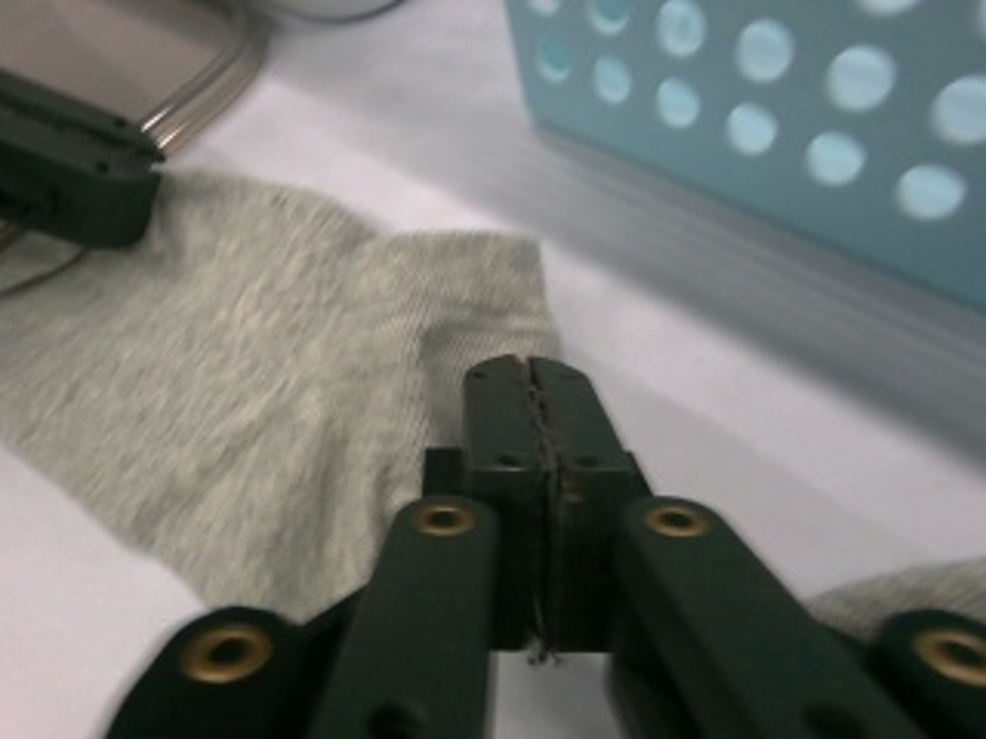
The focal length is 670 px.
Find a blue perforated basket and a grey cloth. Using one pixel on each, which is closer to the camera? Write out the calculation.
Blue perforated basket: at (898, 121), depth ~ 9.7 cm
Grey cloth: at (223, 367), depth ~ 12.5 cm
Depths: 9.7 < 12.5
Closer to the camera: blue perforated basket
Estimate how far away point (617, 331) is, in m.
0.13
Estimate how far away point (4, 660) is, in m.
0.12
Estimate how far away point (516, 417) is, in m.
0.08
